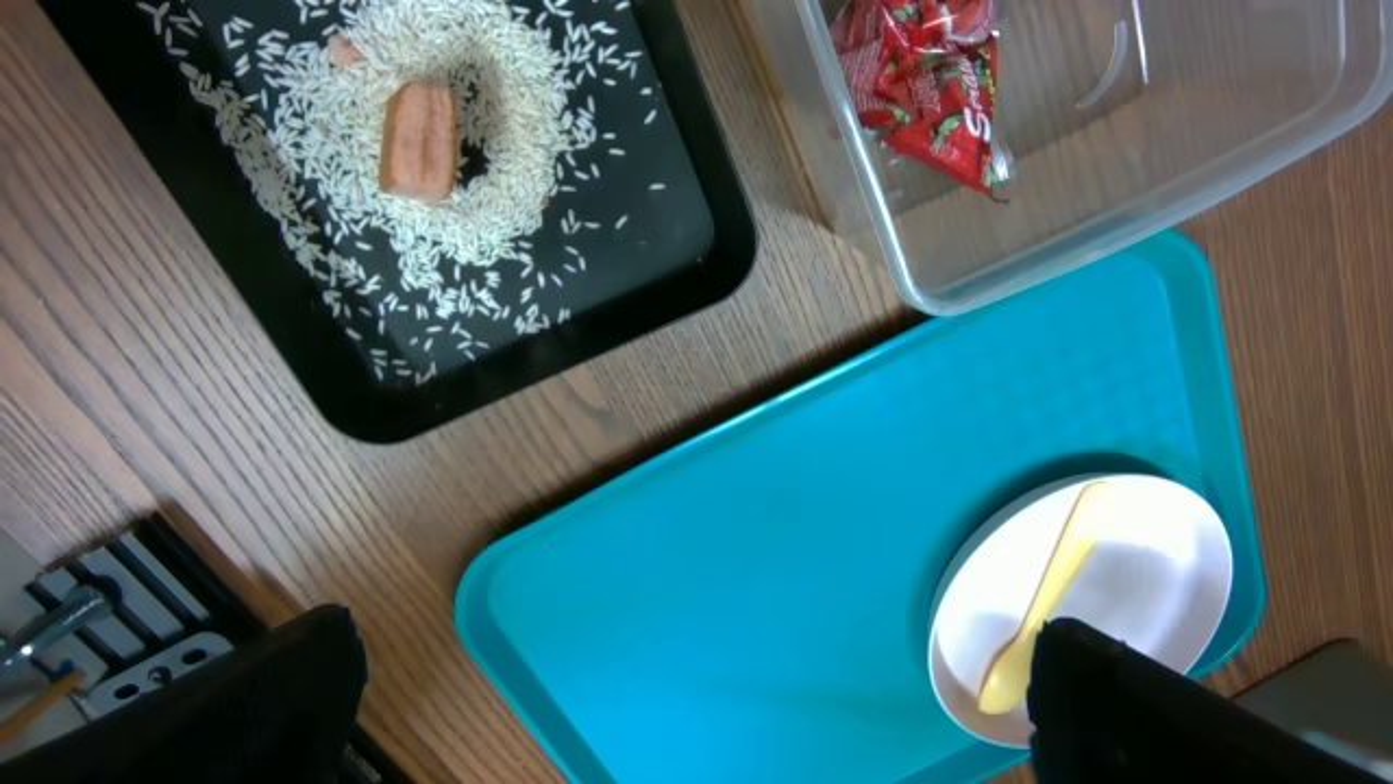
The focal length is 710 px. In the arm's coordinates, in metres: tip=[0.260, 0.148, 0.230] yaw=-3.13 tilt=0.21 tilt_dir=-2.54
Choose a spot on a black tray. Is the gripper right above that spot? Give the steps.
Black tray: pixel (640, 290)
Going straight down, the gripper lands at: (607, 294)
Offset right in the image ≈ 0.015 m
Offset up in the image ≈ 0.001 m
Image right, in the arm's axes = (cos(yaw), sin(yaw)) = (cos(-3.13), sin(-3.13)) = (-1.000, -0.012)
Image up, in the arm's axes = (-sin(yaw), cos(yaw)) = (0.012, -1.000)
Move = offset right × image right + offset up × image up = 0.015 × (-1.000, -0.012) + 0.001 × (0.012, -1.000) = (-0.015, -0.001) m
Target = tip + move = (0.260, 0.148) + (-0.015, -0.001) = (0.245, 0.147) m
Length of the move = √((-0.015)² + (-0.001)²) = 0.015 m
Lined up (within 0.02 m)? 0.015 < 0.02, so yes
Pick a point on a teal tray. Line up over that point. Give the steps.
Teal tray: pixel (693, 619)
Going straight down, the gripper lands at: (607, 294)
Offset right in the image ≈ 0.040 m
Offset up in the image ≈ -0.179 m
Image right, in the arm's axes = (cos(yaw), sin(yaw)) = (cos(-3.13), sin(-3.13)) = (-1.000, -0.012)
Image up, in the arm's axes = (-sin(yaw), cos(yaw)) = (0.012, -1.000)
Move = offset right × image right + offset up × image up = 0.040 × (-1.000, -0.012) + (-0.179) × (0.012, -1.000) = (-0.042, 0.179) m
Target = tip + move = (0.260, 0.148) + (-0.042, 0.179) = (0.218, 0.327) m
Length of the move = √((-0.042)² + 0.179²) = 0.184 m
Lined up to begin with (within 0.02 m)? 0.184 ≥ 0.02, so no
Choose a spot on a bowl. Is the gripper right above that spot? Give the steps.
Bowl: pixel (1148, 591)
Going straight down, the gripper lands at: (607, 294)
Offset right in the image ≈ 0.316 m
Offset up in the image ≈ -0.187 m
Image right, in the arm's axes = (cos(yaw), sin(yaw)) = (cos(-3.13), sin(-3.13)) = (-1.000, -0.012)
Image up, in the arm's axes = (-sin(yaw), cos(yaw)) = (0.012, -1.000)
Move = offset right × image right + offset up × image up = 0.316 × (-1.000, -0.012) + (-0.187) × (0.012, -1.000) = (-0.318, 0.183) m
Target = tip + move = (0.260, 0.148) + (-0.318, 0.183) = (-0.058, 0.331) m
Length of the move = √((-0.318)² + 0.183²) = 0.367 m
Lined up (within 0.02 m)? 0.367 ≥ 0.02, so no
